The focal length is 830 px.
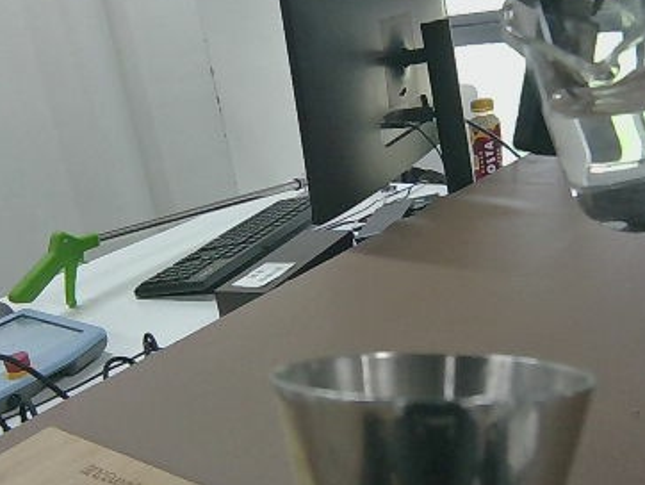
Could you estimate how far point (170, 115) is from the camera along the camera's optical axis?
2614 millimetres

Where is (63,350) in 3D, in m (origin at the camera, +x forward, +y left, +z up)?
(1.051, 0.323, -0.135)

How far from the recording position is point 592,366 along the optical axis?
0.61m

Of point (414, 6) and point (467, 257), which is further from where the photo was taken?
point (414, 6)

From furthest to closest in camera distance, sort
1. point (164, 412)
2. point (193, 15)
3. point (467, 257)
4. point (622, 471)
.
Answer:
1. point (193, 15)
2. point (467, 257)
3. point (164, 412)
4. point (622, 471)

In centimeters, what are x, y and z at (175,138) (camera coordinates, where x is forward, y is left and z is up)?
(263.8, 46.4, 33.0)

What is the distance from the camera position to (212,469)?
57.8cm

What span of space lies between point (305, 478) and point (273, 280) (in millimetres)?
933

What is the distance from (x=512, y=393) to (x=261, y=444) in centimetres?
48.1

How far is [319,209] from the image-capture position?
39.37 inches

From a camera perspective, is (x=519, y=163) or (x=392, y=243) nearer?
(x=392, y=243)

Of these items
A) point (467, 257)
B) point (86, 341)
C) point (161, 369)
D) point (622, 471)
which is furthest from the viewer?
point (86, 341)

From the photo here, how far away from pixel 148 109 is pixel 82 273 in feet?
4.29

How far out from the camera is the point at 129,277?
4.569 feet

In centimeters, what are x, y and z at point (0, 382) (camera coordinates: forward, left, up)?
(98.3, 37.4, -16.3)

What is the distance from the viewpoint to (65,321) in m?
1.13

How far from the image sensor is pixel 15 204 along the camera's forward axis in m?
2.75

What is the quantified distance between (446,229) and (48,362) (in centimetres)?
51.1

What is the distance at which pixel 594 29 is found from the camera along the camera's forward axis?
0.19 metres

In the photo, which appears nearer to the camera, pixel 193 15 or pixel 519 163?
pixel 519 163

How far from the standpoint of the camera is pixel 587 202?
0.22m

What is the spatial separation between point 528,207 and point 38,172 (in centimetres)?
214.9

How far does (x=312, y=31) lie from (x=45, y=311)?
2.094 feet
